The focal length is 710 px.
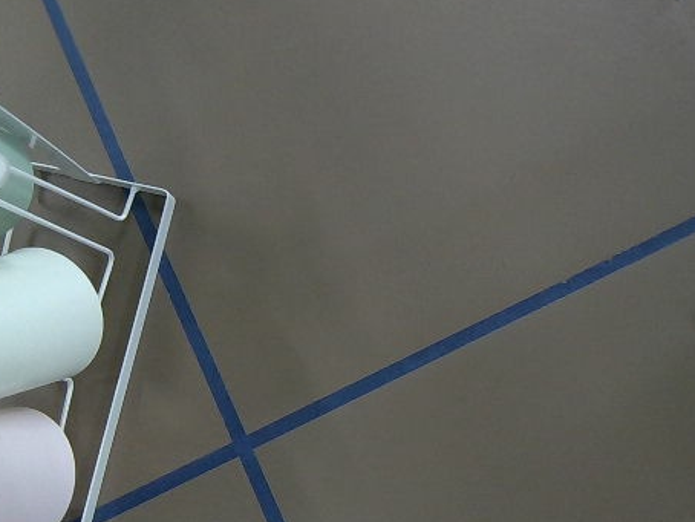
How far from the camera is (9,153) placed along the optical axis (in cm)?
38.2

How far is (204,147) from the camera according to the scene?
19.74 inches

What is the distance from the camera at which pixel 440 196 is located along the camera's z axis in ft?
1.58

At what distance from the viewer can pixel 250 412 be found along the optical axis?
18.17 inches

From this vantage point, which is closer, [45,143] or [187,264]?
[45,143]

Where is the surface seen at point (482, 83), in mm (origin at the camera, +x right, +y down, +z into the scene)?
(94, -123, 495)

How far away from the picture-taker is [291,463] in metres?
0.45

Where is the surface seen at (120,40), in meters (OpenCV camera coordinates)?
(-0.163, -0.158, 0.523)

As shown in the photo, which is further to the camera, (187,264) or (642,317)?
(187,264)

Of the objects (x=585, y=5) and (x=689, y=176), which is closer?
(x=689, y=176)

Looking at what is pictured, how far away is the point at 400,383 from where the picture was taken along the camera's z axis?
0.46 meters

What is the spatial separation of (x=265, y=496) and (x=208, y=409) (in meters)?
0.07

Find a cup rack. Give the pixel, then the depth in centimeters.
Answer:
(127, 360), 47.3 centimeters

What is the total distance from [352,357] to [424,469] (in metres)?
0.08

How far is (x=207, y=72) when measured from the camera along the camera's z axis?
51.3 cm

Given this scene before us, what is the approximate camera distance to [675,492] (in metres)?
0.43

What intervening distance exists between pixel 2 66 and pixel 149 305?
21.1 cm

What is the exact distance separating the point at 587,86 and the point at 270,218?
235 mm
